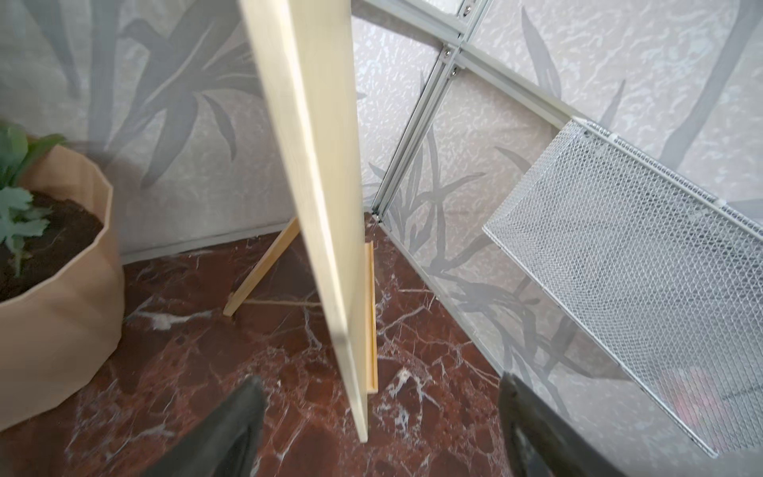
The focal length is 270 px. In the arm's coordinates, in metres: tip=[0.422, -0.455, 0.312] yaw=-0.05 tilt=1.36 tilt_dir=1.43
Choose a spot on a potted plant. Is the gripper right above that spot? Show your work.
Potted plant: at (62, 279)
Where the gripper would land: below the image
Error right in the image ~ -0.183 m
Error up in the image ~ 0.080 m
Image right, in the arm's axes = (cos(yaw), sin(yaw)) = (cos(-0.05), sin(-0.05)) = (0.999, -0.050)
Image up, in the arm's axes = (-sin(yaw), cos(yaw)) = (0.050, 0.999)
Move = error right * image right + error up * image up = -0.183 * (0.999, -0.050) + 0.080 * (0.050, 0.999) = (-0.179, 0.089) m
Target = tip + move = (0.422, -0.455) + (-0.179, 0.089) = (0.243, -0.366) m
Distance to move = sqrt((-0.179)**2 + 0.089**2) = 0.200 m
Lined up (within 0.02 m)? 0.200 >= 0.02, so no
